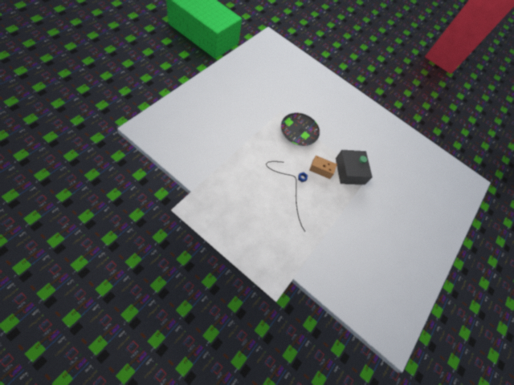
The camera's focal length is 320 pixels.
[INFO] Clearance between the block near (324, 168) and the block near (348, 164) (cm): 1.7
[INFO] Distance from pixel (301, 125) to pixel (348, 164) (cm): 25.4
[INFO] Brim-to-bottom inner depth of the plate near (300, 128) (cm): 1.8
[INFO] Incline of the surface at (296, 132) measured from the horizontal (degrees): 0
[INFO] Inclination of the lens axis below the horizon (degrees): 62
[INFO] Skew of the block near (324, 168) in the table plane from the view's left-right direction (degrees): 21
